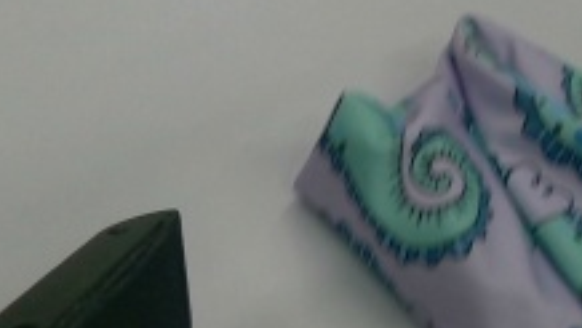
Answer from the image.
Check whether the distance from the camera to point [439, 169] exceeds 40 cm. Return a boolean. false
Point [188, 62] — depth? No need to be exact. roughly 24 cm
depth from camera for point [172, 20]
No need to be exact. roughly 26 cm
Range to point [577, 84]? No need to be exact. roughly 22 cm
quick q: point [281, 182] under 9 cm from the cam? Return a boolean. false
